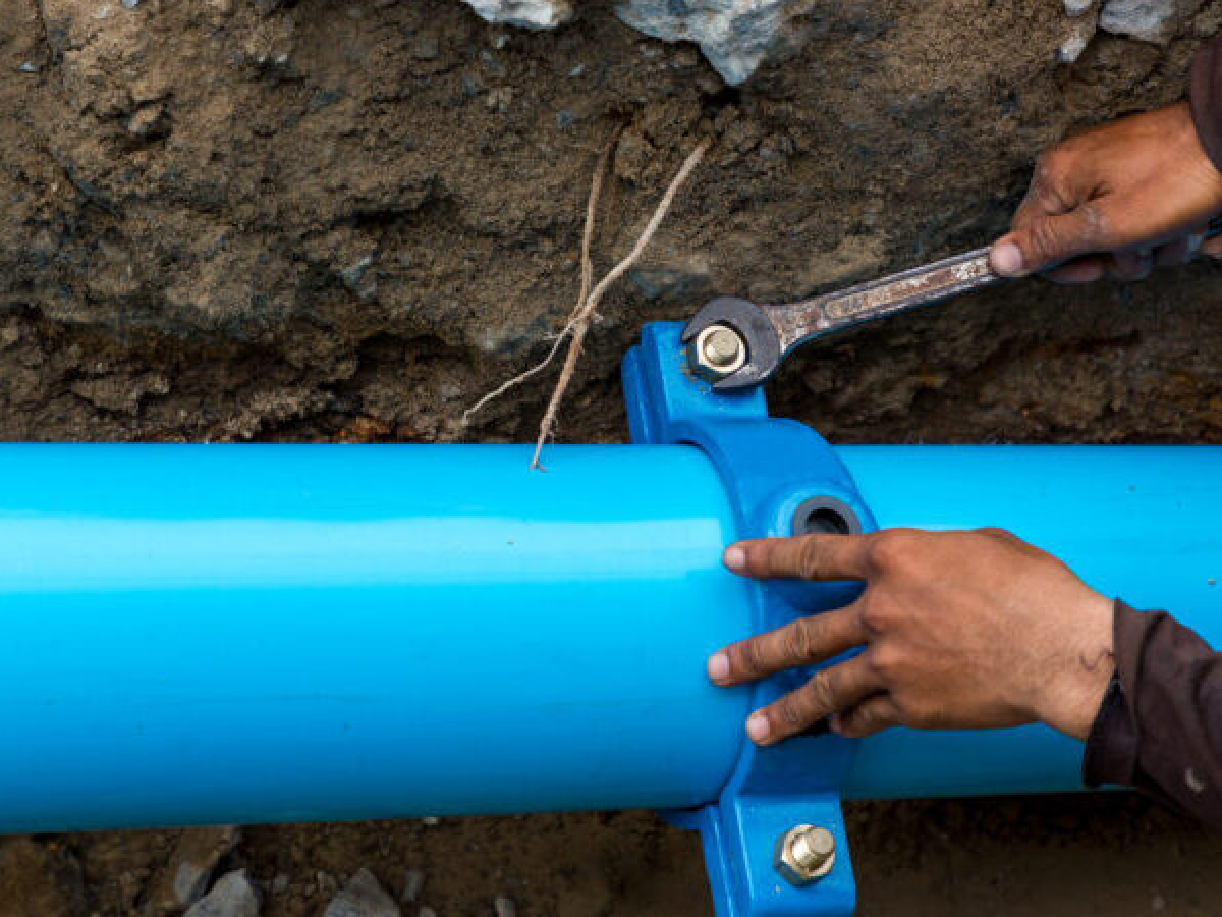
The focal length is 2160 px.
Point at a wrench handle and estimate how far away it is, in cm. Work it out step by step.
Position in the image: (882, 296)
Edge pixels: (776, 329), (988, 265)
Size in the image = √((988 − 776)² + (329 − 265)²) = 221 px
Real size ≈ 10.7 cm
Distance = focal length × real size / size in the image = 2160 × 10.7 / 221 = 104.6 cm
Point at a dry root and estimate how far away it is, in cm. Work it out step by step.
Position in the image: (591, 294)
Edge pixels: (530, 465), (705, 139)
Size in the image = √((705 − 530)² + (465 − 139)²) = 370 px
Real size ≈ 17.5 cm
Distance = focal length × real size / size in the image = 2160 × 17.5 / 370 = 102.2 cm
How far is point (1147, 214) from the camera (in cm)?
104.7
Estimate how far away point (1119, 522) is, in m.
0.983
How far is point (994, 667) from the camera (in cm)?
89.5
